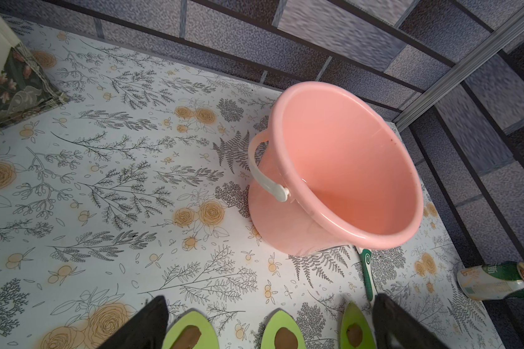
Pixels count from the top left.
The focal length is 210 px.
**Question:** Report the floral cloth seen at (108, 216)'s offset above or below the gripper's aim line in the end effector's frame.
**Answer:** down by 2.9 inches

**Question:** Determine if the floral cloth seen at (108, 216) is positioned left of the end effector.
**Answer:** yes

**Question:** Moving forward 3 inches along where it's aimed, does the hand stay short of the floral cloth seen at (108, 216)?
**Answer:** yes

